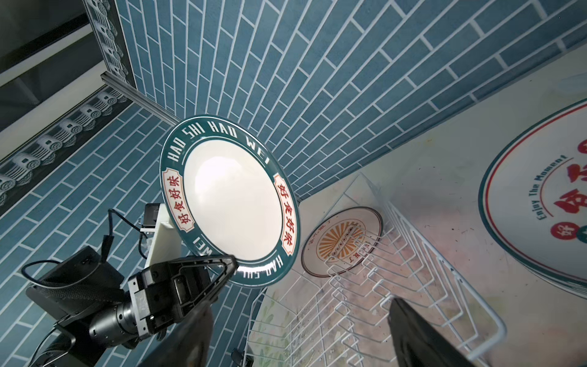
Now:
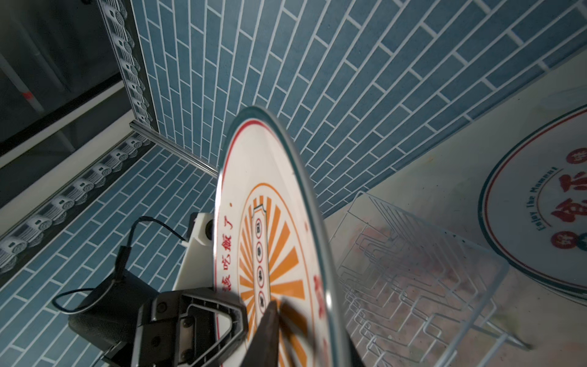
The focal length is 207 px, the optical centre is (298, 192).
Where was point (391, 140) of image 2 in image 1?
[391, 116]
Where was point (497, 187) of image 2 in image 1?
[500, 172]
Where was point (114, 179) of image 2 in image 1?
[86, 139]
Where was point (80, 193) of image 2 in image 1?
[47, 152]
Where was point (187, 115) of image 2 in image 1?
[169, 71]
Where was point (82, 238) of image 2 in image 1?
[52, 201]
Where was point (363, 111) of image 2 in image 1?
[365, 82]
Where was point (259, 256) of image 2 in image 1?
moved
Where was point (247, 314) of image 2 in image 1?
moved
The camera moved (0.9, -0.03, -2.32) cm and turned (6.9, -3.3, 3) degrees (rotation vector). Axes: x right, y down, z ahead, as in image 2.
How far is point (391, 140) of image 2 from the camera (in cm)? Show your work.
In image 1: (391, 116)
Lens distortion: small
Corrected for the turn = (391, 116) rotated by (-6.9, 3.3, -3) degrees = (398, 137)
Disparity in x = 398 − 391 = 7 px, too small to triangulate
Depth by eye ≈ 57.4 cm
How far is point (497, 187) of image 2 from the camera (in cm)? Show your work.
In image 1: (500, 172)
Lens distortion: small
Corrected for the turn = (500, 172) rotated by (-6.9, 3.3, -3) degrees = (522, 185)
Disparity in x = 522 − 497 = 25 px
Pixels from centre = 522 − 298 = 224 px
Depth = (focal length × move right − pixels from centre × move ahead) / disparity = (207 × 0.9 − 224 × (-2.32)) / 25 = (186.3 − (-519.68)) / 25 = 705.98 / 25 = 28.2 cm
